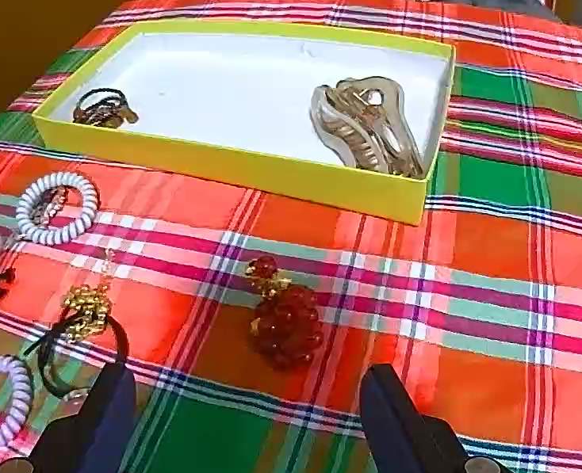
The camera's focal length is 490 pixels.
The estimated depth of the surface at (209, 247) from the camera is 261mm.
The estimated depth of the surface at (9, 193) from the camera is 310mm.
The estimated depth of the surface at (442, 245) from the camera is 249mm.
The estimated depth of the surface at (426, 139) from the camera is 305mm.
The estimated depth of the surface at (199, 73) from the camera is 379mm.
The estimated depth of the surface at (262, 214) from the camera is 276mm.
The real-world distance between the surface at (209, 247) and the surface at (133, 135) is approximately 89mm.
